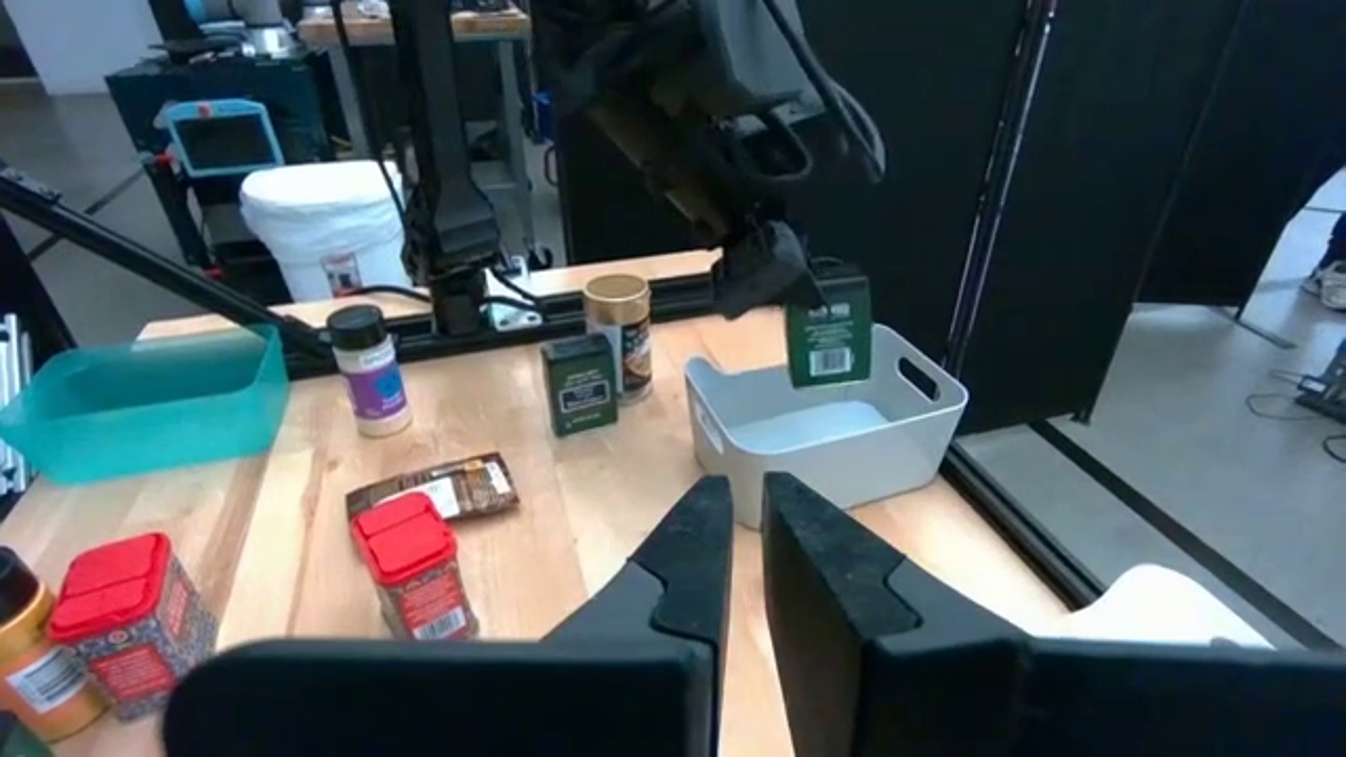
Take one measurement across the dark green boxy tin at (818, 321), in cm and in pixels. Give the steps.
Actual span ≈ 5.9 cm
Endpoints: (787, 323), (871, 318)
Span in pixels = sqrt((871 - 787)^2 + (323 - 318)^2) = 84 px
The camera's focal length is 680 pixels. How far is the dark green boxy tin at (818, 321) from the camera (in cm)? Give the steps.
Distance from the camera = focal length * actual span / span in pixels = 680 * 5.9 / 84 = 47.8 cm
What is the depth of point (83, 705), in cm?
37.6
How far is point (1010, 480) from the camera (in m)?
1.791
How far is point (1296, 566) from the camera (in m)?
1.551
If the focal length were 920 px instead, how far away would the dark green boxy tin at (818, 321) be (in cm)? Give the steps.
Distance from the camera = focal length * actual span / span in pixels = 920 * 5.9 / 84 = 64.6 cm
